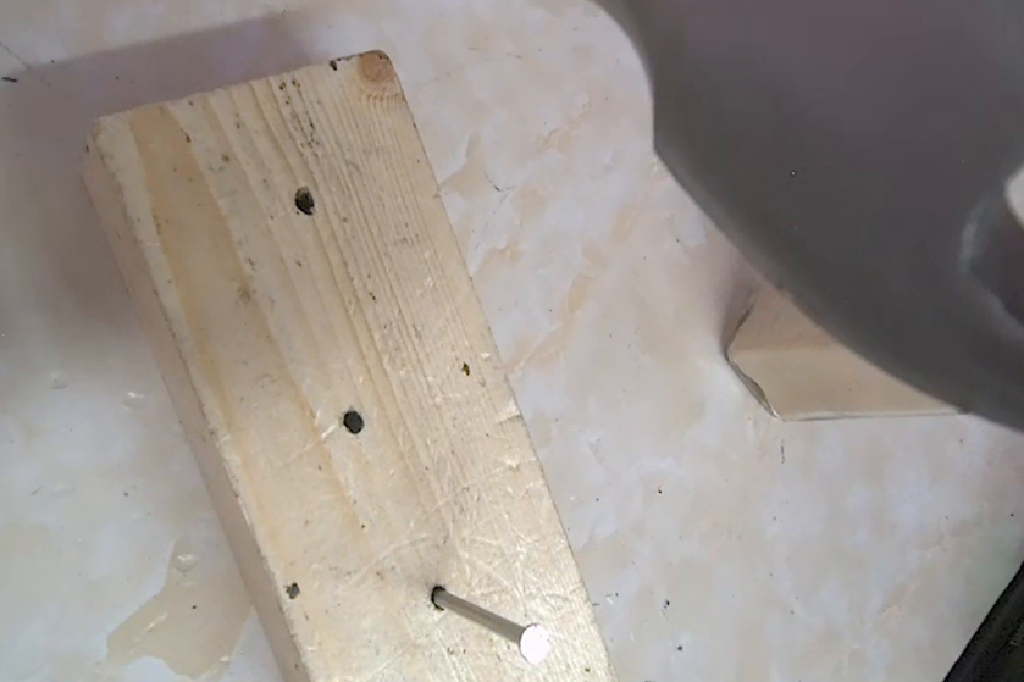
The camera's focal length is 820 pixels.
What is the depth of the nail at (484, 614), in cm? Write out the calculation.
Physical size ≈ 3.4 cm
Endpoints: (435, 585), (548, 652)
Size in the image = √((548 − 435)² + (652 − 585)²) = 131 px
Distance = focal length × physical size / size in the image = 820 × 3.4 / 131 = 21.3 cm
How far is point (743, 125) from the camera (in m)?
0.08
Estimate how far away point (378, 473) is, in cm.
20.5
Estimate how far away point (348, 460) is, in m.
0.20
